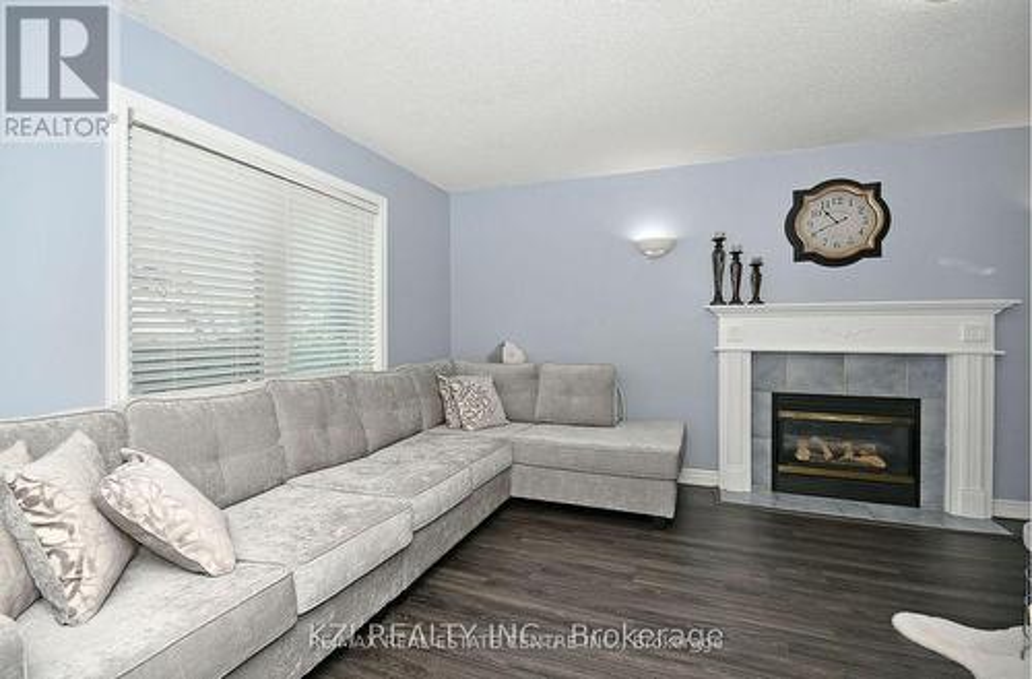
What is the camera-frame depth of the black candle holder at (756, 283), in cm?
372.7
